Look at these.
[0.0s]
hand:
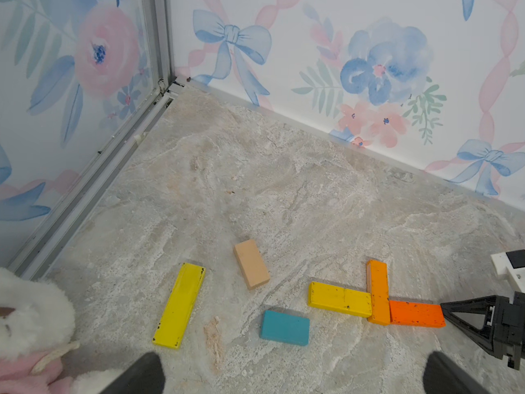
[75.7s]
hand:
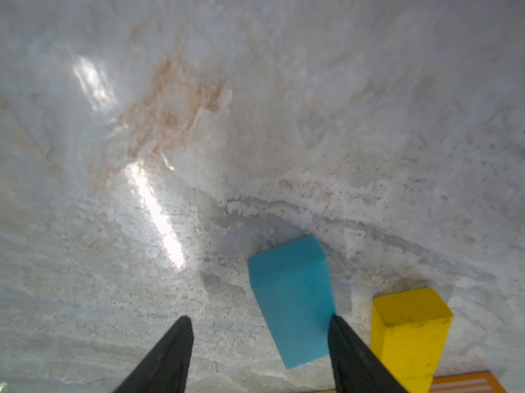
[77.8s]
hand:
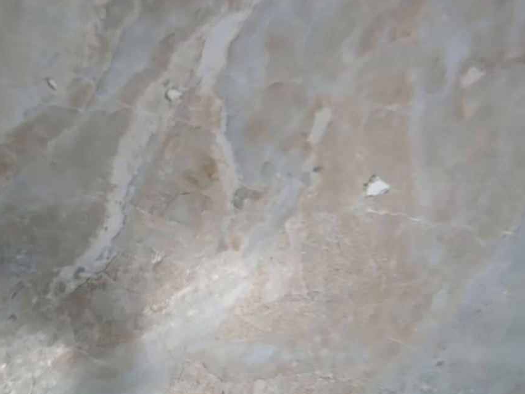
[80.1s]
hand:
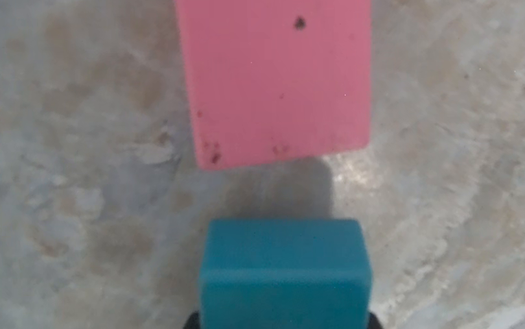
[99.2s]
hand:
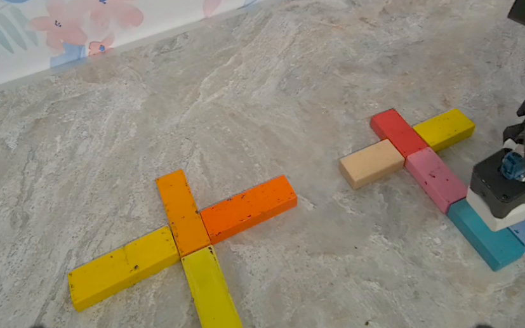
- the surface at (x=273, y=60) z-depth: 0.553 m.
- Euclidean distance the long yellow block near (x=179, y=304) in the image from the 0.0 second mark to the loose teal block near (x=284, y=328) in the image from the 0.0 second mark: 0.126 m.
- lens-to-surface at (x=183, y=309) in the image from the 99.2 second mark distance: 0.370 m.
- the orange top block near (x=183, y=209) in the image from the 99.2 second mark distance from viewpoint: 0.408 m.
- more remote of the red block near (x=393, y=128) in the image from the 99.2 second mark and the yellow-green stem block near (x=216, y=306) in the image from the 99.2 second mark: The red block.
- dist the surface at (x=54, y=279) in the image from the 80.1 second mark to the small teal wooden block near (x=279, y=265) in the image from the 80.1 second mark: 0.048 m.
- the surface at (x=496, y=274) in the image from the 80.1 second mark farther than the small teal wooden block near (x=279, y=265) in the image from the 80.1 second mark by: 0.033 m.
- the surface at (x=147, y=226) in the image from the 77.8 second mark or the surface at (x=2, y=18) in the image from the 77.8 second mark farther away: The surface at (x=147, y=226) in the image from the 77.8 second mark.
